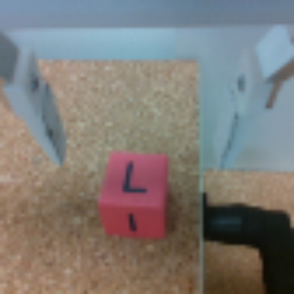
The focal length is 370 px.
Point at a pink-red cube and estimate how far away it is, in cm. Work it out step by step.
Location: (134, 197)
Edge pixels: (133, 155), (133, 236)
Apparent size = 236 - 155 = 81 px
Actual size ≈ 4.4 cm
Depth = focal length · actual size / apparent size = 370 · 4.4 / 81 = 20.1 cm
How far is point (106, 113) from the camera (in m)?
0.274
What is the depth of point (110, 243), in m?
0.208
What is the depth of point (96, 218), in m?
0.219
